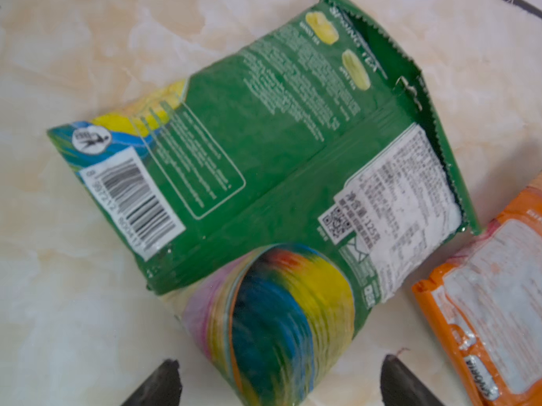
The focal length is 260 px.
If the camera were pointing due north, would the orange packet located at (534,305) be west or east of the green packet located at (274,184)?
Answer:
east
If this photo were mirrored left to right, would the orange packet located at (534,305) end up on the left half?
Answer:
yes
